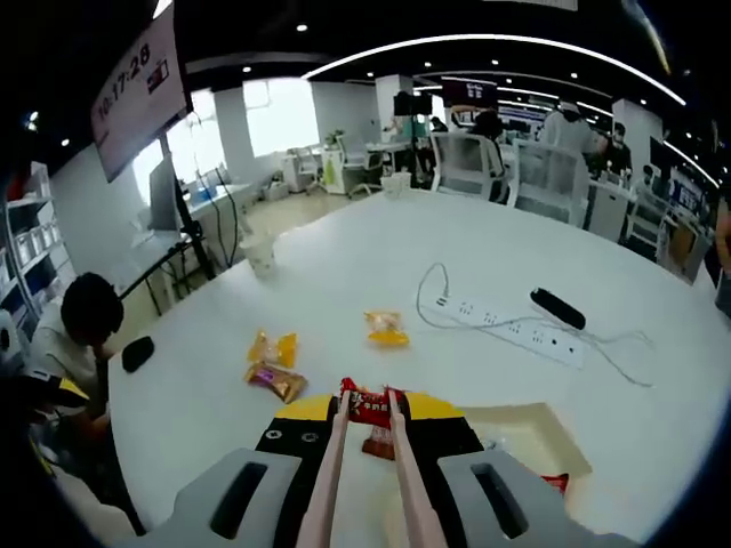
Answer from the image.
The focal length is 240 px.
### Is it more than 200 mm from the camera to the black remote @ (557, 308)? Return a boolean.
True

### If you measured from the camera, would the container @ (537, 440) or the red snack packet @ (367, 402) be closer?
red snack packet

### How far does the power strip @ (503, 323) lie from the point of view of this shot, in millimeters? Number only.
327

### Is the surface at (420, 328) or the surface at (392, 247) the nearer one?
surface at (420, 328)

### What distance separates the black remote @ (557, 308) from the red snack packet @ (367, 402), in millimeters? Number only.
367

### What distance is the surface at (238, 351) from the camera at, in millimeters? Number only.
336

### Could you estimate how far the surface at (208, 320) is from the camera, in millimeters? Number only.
401

